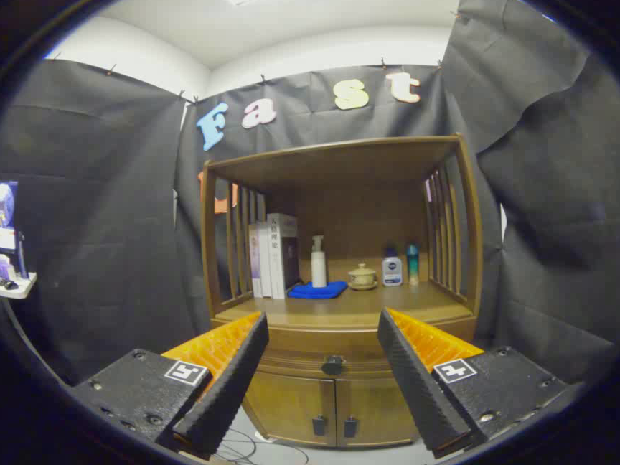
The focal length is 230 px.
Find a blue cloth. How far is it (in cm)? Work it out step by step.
Location: (303, 291)
Edge pixels: (288, 292), (344, 289)
Apparent span = √((344 - 288)² + (292 - 289)²) = 56 px
True span ≈ 15.6 cm
Distance = focal length · true span / apparent span = 230 · 15.6 / 56 = 64.1 cm
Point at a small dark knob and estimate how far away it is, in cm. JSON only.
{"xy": [332, 367], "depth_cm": 33.5}
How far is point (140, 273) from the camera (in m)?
0.848
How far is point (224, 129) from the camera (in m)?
1.190
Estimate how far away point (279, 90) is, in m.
1.170
